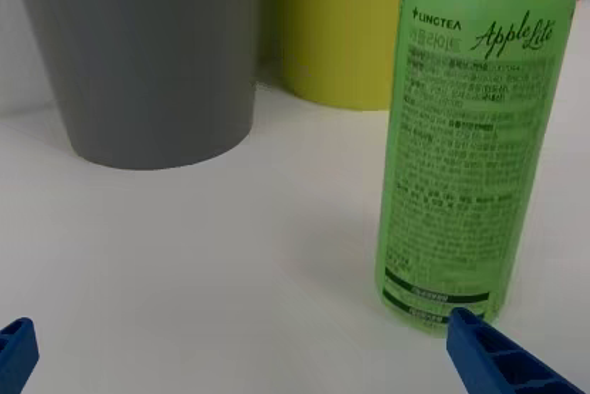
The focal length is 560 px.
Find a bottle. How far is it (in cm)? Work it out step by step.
Pixel: (475, 111)
Edge pixels: (394, 56), (554, 93)
Apparent size = √((554 - 394)² + (93 - 56)²) = 164 px
Physical size ≈ 6.1 cm
Depth = focal length · physical size / apparent size = 560 · 6.1 / 164 = 20.8 cm
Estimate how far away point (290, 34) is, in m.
0.496
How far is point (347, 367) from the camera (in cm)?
24.8
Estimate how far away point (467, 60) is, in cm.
19.8
